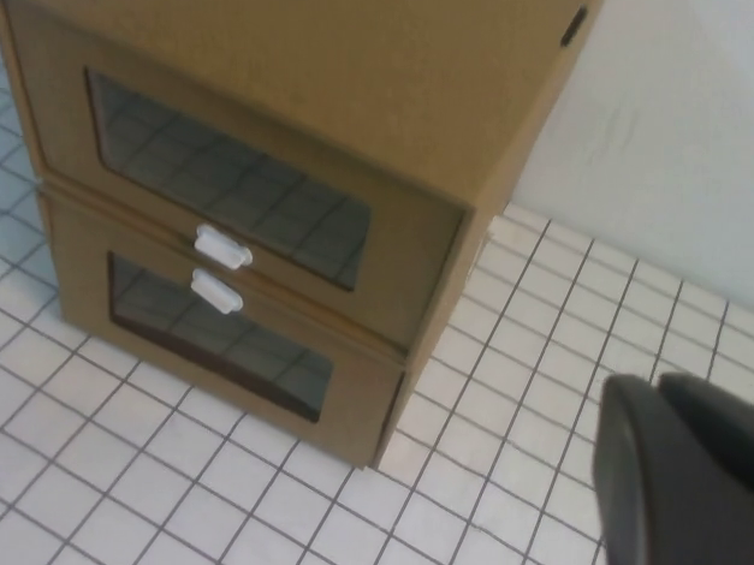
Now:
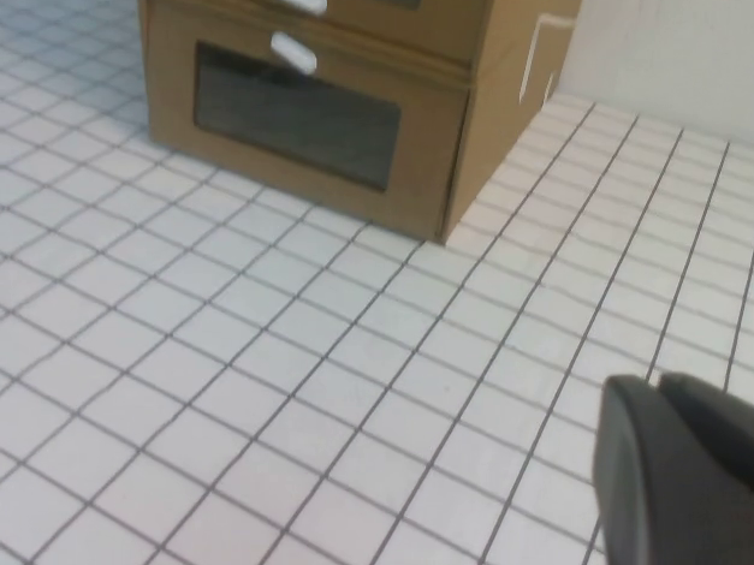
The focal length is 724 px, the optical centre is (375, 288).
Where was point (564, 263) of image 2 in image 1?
[498, 490]
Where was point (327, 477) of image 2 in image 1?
out of view
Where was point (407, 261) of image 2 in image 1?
[336, 498]
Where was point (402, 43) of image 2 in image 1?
[334, 317]
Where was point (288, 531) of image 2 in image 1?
out of view
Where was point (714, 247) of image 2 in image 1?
hidden
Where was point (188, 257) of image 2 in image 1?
[102, 506]
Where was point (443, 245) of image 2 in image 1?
[375, 471]
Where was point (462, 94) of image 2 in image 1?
[397, 375]
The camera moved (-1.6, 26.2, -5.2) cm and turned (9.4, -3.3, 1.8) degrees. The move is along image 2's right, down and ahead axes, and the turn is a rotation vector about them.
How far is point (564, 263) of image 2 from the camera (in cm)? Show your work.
Match in image 1: (498, 490)
Lens distortion: small
Corrected for the turn = (498, 490) rotated by (-9.4, 3.3, -1.8) degrees = (559, 624)
Disparity in y = 624 − 263 = 361 px
Pixels from centre = 624 − 288 = 336 px
Depth = (focal length × move down − pixels from centre × move ahead) / disparity = (724 × 26.2 − 336 × (-5.2)) / 361 = (18968.8 − (-1747.2)) / 361 = 20716 / 361 = 57.4 cm
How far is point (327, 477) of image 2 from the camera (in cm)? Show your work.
Match in image 1: out of view, so can't triangulate
Depth ≈ 40.8 cm
